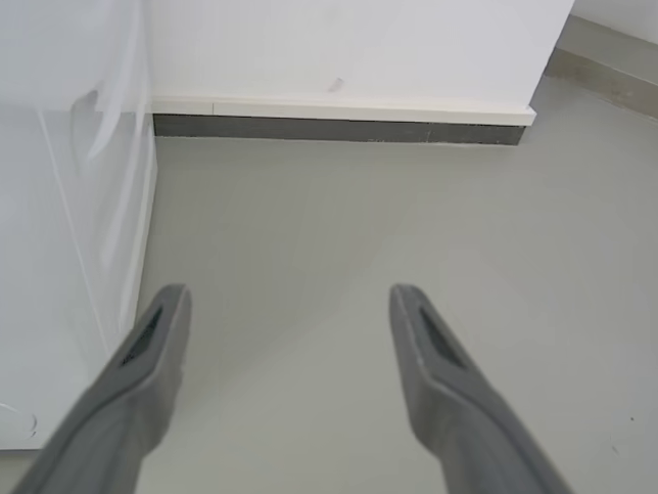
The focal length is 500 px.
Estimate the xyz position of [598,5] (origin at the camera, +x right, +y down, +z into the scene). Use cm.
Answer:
(69.0, -62.1, 137.4)

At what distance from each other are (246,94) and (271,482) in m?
0.62

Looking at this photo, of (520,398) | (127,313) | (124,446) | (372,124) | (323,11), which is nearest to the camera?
(124,446)

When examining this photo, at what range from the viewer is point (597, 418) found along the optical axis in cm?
59.7

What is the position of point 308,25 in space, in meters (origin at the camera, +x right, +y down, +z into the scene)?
(-0.034, -0.345, 0.799)

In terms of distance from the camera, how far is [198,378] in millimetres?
549

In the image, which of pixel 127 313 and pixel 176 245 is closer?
pixel 127 313

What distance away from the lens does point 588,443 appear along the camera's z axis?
0.57 m

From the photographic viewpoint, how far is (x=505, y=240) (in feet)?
2.64

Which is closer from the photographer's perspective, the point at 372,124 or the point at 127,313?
the point at 127,313

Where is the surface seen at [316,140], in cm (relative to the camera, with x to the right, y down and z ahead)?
(-2.5, -19.4, 93.0)

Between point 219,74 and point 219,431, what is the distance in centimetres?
57.8

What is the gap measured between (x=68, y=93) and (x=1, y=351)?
0.592ft

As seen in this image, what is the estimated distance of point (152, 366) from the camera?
8.4cm

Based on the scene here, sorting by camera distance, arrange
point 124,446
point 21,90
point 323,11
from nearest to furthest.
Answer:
point 124,446
point 21,90
point 323,11

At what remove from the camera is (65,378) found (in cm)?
35.9

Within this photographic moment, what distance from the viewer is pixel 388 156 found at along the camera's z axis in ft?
3.04

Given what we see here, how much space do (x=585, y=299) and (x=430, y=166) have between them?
13.22 inches

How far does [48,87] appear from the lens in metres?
0.27

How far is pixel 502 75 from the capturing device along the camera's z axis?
913 millimetres

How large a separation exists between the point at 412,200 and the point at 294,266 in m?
0.25

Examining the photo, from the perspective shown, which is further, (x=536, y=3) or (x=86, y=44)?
(x=536, y=3)

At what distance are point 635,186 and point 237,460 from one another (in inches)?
34.03
